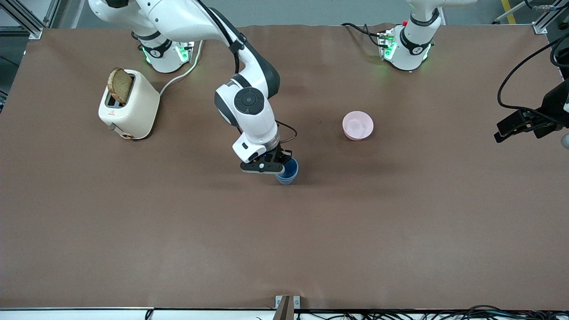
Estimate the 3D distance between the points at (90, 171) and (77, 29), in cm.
74.1
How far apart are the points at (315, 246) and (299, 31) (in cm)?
95.3
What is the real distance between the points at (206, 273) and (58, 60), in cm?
118.5
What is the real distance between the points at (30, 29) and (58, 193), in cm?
86.1
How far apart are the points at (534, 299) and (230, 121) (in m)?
1.111
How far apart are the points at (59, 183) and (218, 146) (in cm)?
61.5
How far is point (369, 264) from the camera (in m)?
0.999
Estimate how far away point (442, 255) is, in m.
1.005
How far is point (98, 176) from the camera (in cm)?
113.7
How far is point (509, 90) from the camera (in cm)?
123.9
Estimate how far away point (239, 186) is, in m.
1.111
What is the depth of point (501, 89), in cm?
123.8
